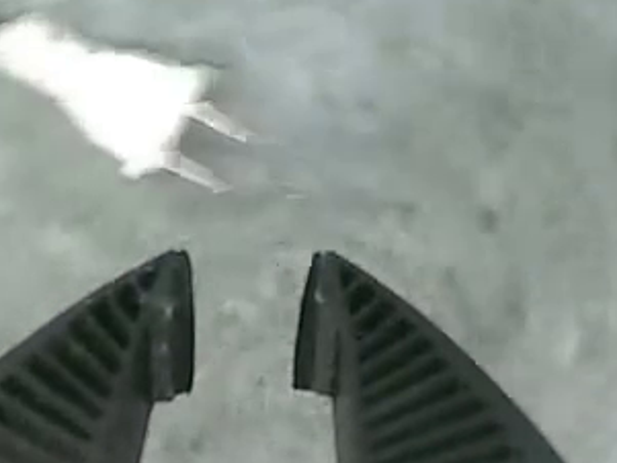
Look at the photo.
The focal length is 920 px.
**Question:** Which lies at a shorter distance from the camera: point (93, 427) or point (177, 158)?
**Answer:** point (93, 427)

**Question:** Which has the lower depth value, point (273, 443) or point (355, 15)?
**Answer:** point (355, 15)

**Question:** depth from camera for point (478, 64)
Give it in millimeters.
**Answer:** approx. 201 millimeters

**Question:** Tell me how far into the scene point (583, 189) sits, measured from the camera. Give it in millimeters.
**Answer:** approx. 218 millimeters

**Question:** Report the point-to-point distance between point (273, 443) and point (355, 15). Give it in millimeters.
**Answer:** approx. 107 millimeters

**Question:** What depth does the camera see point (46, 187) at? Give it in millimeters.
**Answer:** approx. 196 millimeters

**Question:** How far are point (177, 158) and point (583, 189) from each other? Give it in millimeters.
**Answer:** approx. 94 millimeters

